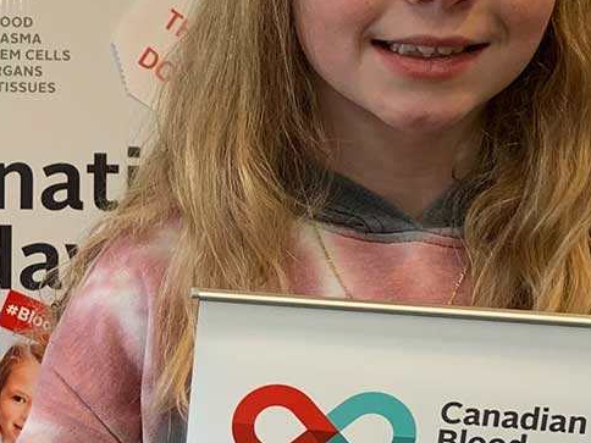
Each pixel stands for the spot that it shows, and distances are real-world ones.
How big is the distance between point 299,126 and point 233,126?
0.04 metres

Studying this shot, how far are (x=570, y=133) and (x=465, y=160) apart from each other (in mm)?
64

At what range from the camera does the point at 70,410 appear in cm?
81

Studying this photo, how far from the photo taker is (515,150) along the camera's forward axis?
880 millimetres

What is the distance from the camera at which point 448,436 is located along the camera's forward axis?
2.01 feet

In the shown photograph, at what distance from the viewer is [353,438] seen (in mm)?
607

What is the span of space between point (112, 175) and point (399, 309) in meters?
0.77

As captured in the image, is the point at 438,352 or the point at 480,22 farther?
the point at 480,22

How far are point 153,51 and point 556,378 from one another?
0.80 meters

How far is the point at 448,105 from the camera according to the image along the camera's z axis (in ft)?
2.50

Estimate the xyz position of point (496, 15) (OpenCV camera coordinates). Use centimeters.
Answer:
(11, -11, 76)

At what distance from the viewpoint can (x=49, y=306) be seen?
1327 mm

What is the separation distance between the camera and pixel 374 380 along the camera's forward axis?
604 millimetres

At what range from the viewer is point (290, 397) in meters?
0.60

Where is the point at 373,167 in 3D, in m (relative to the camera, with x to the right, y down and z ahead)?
(0.05, -0.03, 0.85)

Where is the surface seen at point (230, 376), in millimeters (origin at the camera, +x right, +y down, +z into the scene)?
(-29, 69, 593)

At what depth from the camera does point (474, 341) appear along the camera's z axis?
61cm

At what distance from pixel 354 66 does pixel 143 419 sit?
249mm

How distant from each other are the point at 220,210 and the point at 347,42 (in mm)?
136
